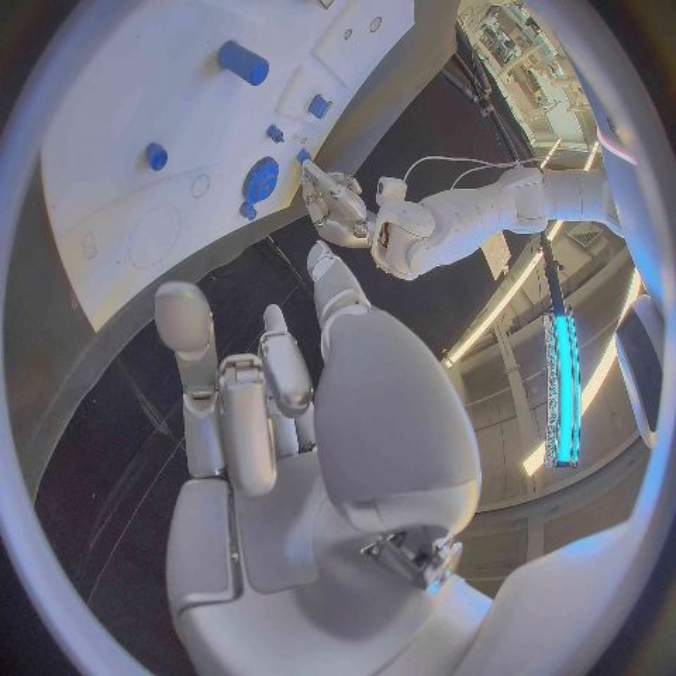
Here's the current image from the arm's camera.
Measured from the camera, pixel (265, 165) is 202 mm away.
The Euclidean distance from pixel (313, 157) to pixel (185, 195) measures 266 mm.
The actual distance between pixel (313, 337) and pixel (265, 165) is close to 750 mm.
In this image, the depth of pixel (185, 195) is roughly 134 mm.
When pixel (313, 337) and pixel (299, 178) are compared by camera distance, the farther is pixel (313, 337).
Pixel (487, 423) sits 2155 mm from the camera.
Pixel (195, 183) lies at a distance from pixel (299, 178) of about 249 mm.
